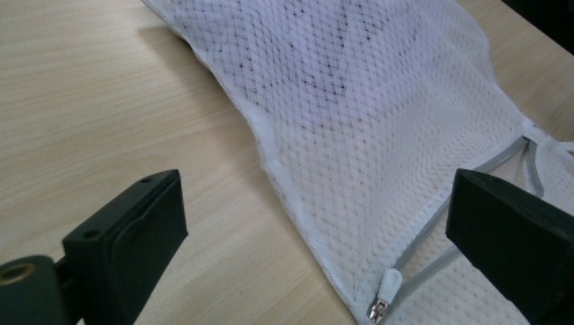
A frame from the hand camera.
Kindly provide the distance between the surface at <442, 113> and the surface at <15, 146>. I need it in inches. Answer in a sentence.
The distance from the surface at <442, 113> to the surface at <15, 146> is 11.8 in.

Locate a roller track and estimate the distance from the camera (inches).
I can't spot any roller track.

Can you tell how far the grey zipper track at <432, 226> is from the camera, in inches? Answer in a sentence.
From the viewpoint of this photo, the grey zipper track at <432, 226> is 8.1 in away.

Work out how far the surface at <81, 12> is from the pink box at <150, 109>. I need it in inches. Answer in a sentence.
I can't find the pink box in this picture.

